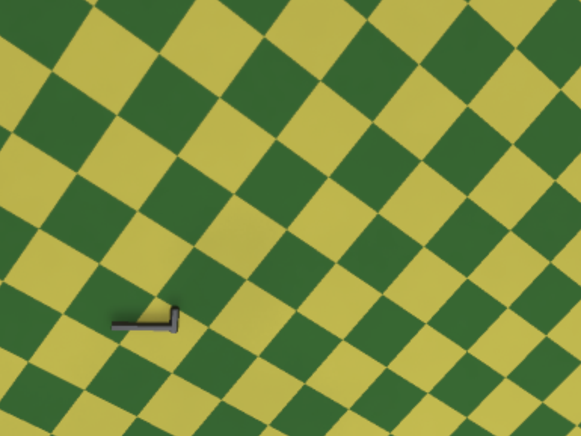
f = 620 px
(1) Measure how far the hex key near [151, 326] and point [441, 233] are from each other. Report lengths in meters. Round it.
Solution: About 0.15 meters.
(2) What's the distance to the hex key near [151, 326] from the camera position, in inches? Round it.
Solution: 12 inches, roughly.
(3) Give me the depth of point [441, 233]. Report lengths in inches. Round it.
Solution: It's roughly 13 inches from the lens.
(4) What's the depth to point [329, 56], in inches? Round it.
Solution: The camera is 11 inches from point [329, 56].
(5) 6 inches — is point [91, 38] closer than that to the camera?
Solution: no
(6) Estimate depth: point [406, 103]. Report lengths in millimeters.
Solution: 297 millimeters or so.
